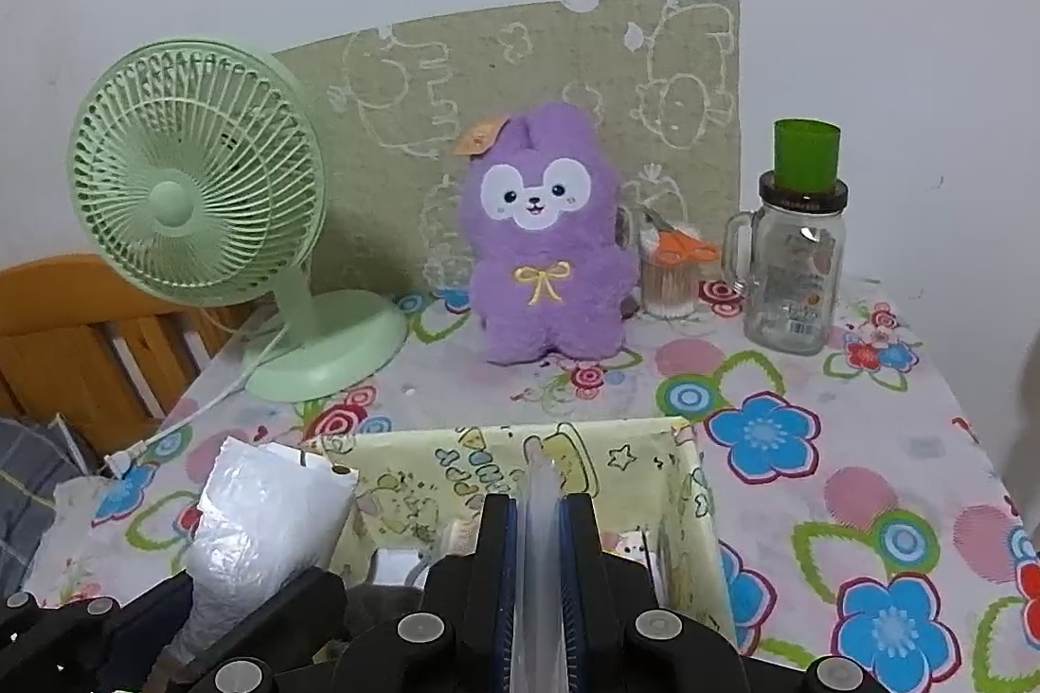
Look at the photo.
Question: Poking the green lid so it drifts away from the purple plush bunny: right or left side, as the camera sees it?
Answer: left

Question: Does dragging the green lid leftward take it away from the middle of the image?
Answer: no

Question: Drag the green desk fan horizontally toward the nearest side edge of the frame. Which of its sides is at the back, left or right?
Answer: right

Question: With only rightward moves allowed in the camera's view, which of the purple plush bunny or the green desk fan should be moved to close the gap between them?
Answer: the green desk fan

